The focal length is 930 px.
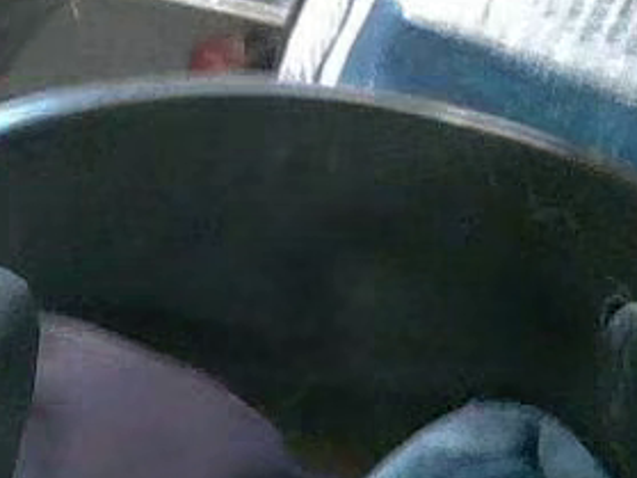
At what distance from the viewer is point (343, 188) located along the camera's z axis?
37.0 cm

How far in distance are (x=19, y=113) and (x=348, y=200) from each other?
141 millimetres

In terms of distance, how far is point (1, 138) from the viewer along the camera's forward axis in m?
0.274

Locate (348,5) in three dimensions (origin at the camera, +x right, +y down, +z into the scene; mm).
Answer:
(12, -99, 399)

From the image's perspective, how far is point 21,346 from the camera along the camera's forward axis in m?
0.094

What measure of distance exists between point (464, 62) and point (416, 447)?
156mm

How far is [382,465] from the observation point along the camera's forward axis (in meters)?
0.388

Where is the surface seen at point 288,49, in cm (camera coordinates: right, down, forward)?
(-1.6, -9.2, 45.4)

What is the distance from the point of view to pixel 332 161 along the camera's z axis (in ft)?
1.187

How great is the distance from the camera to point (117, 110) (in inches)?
12.25

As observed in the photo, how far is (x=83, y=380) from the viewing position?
0.253 meters

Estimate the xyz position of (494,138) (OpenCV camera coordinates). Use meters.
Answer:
(0.063, -0.036, 0.345)

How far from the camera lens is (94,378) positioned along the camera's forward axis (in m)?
0.254

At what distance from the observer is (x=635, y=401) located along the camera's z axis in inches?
3.92

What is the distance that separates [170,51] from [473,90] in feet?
0.661
